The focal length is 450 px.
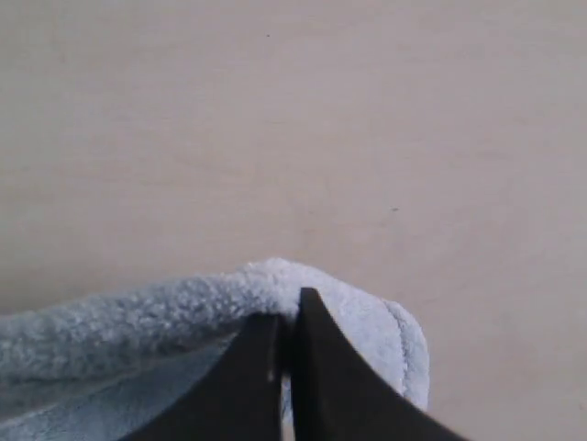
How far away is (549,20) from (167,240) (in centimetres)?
29.3

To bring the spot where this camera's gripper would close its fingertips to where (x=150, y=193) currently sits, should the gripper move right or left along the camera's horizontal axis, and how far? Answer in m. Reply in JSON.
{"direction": "left", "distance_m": 0.086}

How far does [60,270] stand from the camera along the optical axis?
0.266 meters

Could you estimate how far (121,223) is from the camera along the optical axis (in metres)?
0.272

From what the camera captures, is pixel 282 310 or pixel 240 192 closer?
pixel 282 310

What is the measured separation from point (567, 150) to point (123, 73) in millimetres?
289

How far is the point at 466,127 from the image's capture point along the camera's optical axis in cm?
29.5

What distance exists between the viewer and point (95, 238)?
270 mm

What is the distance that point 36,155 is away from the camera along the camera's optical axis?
10.89 inches

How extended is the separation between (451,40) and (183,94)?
180 millimetres

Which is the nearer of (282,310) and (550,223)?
(282,310)

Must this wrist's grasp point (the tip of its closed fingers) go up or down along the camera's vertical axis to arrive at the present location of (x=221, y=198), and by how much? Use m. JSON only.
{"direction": "up", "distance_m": 0.033}

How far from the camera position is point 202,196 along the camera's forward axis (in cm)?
27.8

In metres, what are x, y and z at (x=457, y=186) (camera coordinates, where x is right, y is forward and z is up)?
(0.104, 0.288, 0.008)

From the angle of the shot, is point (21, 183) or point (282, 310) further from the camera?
point (21, 183)

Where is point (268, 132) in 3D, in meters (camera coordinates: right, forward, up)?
(-0.015, 0.287, 0.043)

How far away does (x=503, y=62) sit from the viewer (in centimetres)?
30.4

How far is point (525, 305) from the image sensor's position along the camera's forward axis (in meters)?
0.277

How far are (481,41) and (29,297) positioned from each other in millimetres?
324

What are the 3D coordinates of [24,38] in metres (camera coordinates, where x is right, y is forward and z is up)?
(-0.170, 0.289, 0.103)

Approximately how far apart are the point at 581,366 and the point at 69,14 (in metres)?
0.383

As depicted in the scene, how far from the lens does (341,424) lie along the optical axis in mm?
62

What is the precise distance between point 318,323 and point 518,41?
290 mm

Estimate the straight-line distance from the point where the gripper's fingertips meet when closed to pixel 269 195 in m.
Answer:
0.164

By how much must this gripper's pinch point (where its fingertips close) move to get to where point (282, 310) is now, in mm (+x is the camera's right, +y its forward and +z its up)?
(-2, -18, 7)
